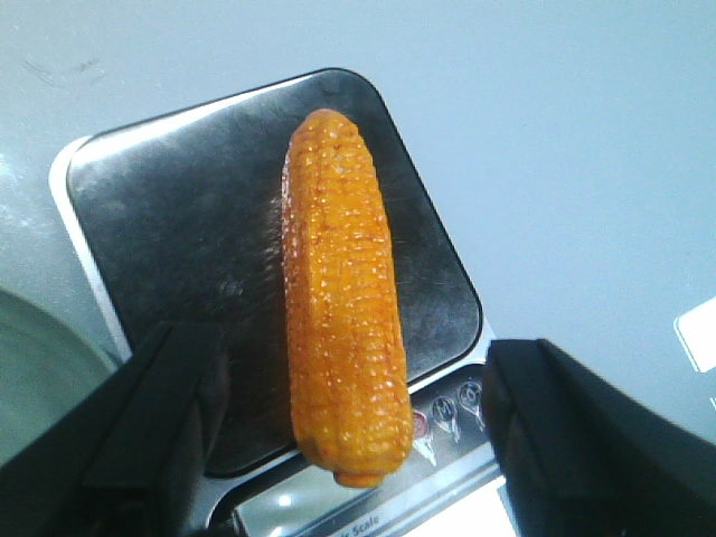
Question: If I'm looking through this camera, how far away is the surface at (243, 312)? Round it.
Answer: 21 cm

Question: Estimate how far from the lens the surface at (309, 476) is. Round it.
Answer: 22 cm

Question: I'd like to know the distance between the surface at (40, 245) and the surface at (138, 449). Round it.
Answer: 19 cm

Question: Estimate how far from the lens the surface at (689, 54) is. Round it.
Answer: 36 cm

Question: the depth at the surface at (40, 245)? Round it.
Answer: 23 cm

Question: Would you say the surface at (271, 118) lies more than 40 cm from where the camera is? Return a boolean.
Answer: false

